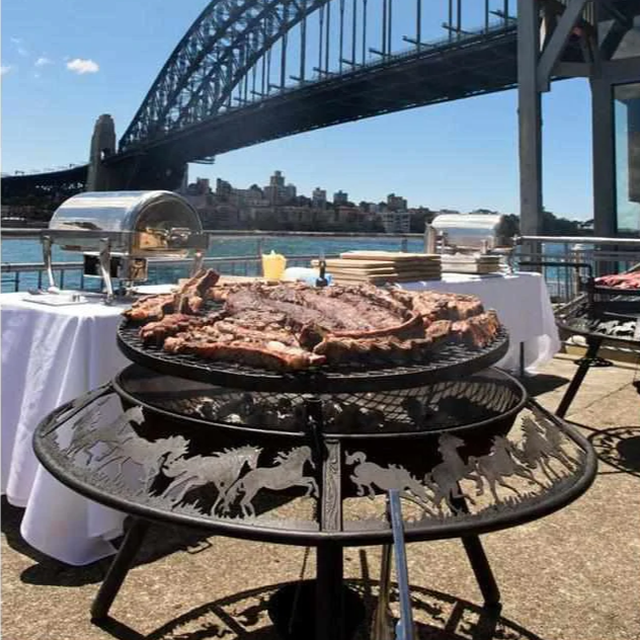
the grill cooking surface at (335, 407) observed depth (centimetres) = 182.4
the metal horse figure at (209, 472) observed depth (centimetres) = 152.6
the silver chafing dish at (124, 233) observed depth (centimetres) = 266.5
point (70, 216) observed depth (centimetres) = 285.8
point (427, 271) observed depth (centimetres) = 344.9
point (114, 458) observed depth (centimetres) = 159.0
